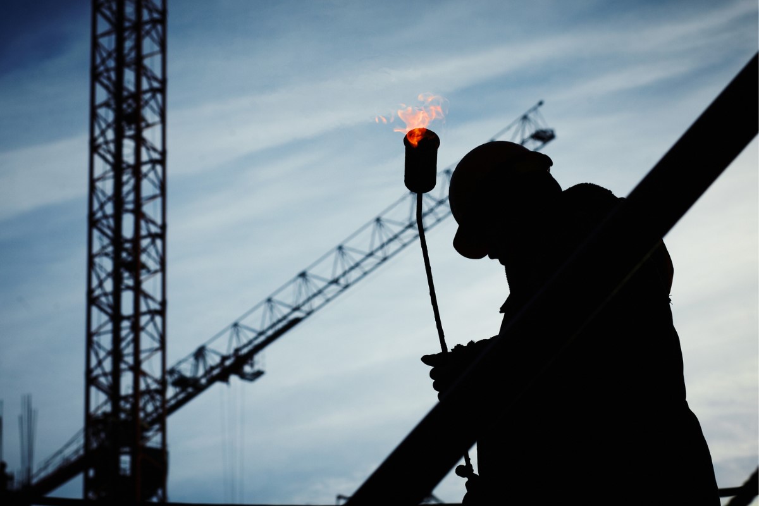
- From this vantage point, how far off is the hard hat at x=482, y=181 (metres)? Use a full sentence.
- Looking through the camera, the hard hat at x=482, y=181 is about 2.69 m away.
- How far does the torch rod at x=432, y=294 sit from the hard hat at x=482, y=181 (metres)? Use a full sentence.
- The vector from the hard hat at x=482, y=181 to the torch rod at x=432, y=294 has a length of 0.30 m.
- Which is closer to the camera if you compare pixel x=555, y=311 and pixel x=509, y=217? Use a full sentence.
- Comparing how far pixel x=555, y=311 and pixel x=509, y=217 are from the camera, the nearer is pixel x=555, y=311.
- Tell me which of the torch rod at x=432, y=294 and pixel x=644, y=397 is more distant from the lens. Use a full sentence.
- Of the torch rod at x=432, y=294 and pixel x=644, y=397, the one farther from the camera is the torch rod at x=432, y=294.
- What's the depth of the torch nozzle at x=421, y=159 in this frame (metres)? Use a full sentence.
- The depth at the torch nozzle at x=421, y=159 is 2.32 m.
- How far is pixel x=548, y=305 from me, looking through this camera (metres)? Tell me briefly.
- Pixel x=548, y=305 appears at a camera distance of 1.51 m.
